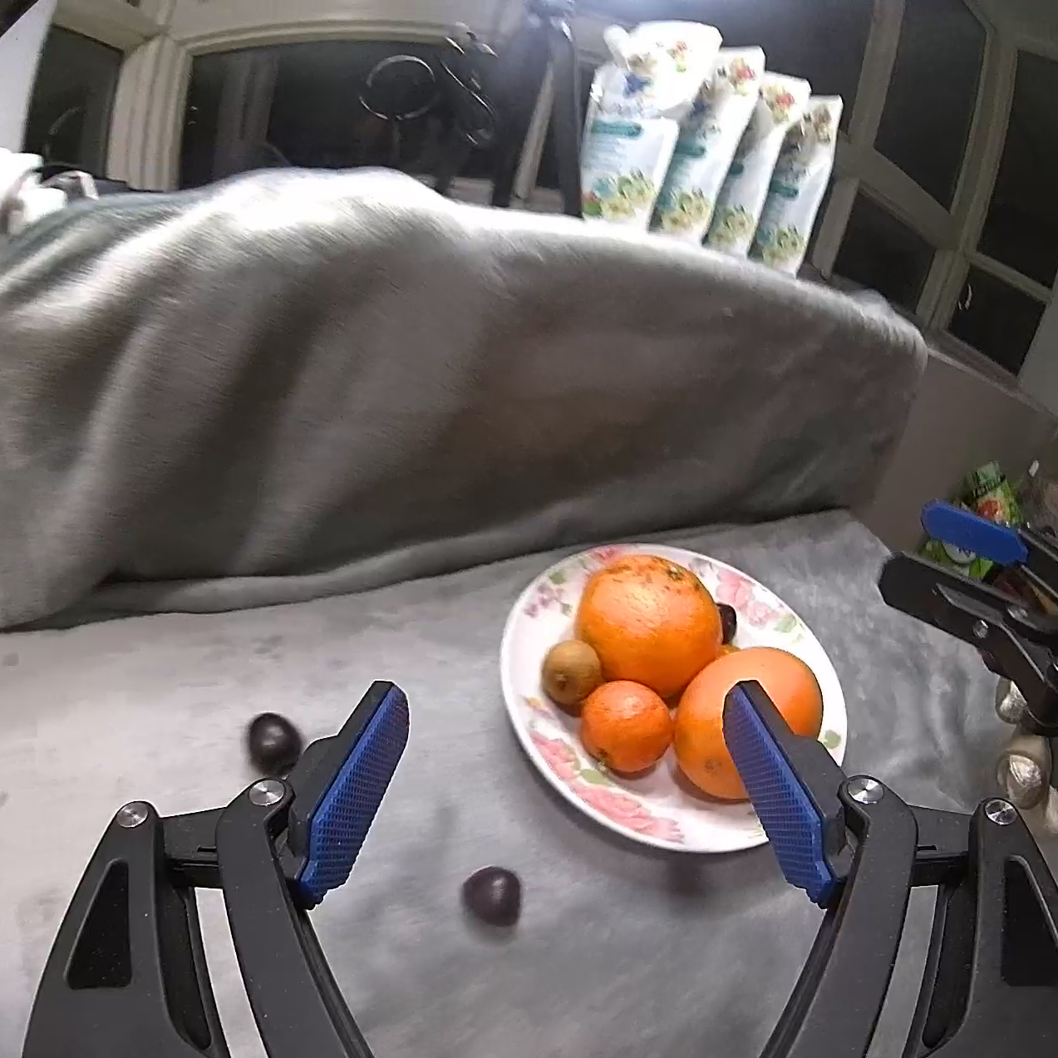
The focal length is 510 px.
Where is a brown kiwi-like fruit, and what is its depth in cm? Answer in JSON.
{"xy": [573, 671], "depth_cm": 21.3}
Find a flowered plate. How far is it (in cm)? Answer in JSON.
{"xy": [787, 621], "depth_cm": 27.9}
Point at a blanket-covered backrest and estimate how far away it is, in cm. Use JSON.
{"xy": [377, 375], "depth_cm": 21.0}
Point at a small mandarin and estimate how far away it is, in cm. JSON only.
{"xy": [627, 725], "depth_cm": 20.0}
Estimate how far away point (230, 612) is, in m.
0.242
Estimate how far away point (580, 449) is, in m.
0.292
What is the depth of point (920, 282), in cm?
134.0
